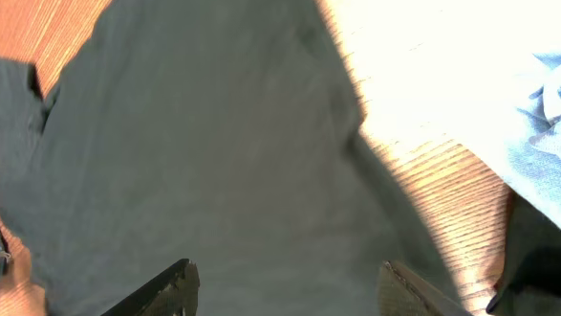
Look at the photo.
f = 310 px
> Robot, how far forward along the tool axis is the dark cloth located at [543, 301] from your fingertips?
40 millimetres
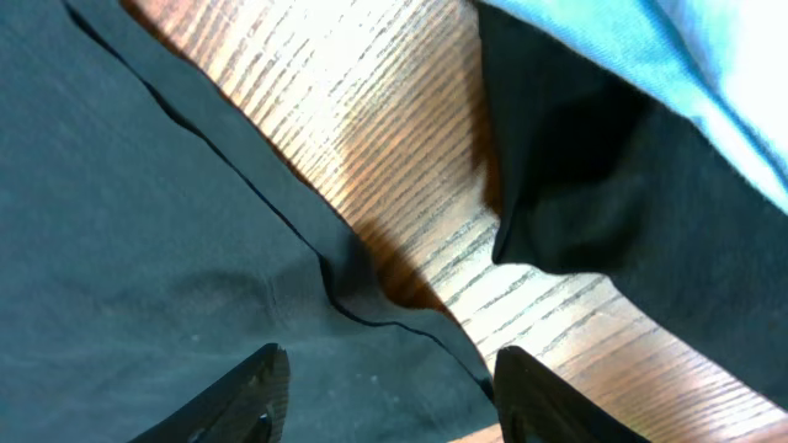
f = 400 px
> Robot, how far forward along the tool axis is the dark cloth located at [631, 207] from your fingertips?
19 millimetres
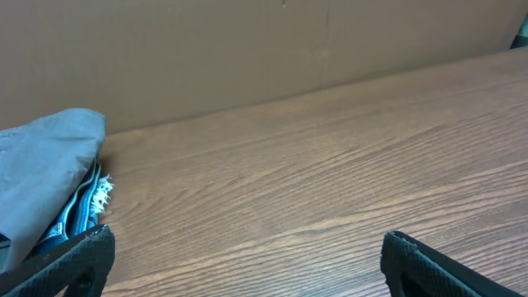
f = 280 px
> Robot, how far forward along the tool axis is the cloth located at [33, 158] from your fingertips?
244 millimetres
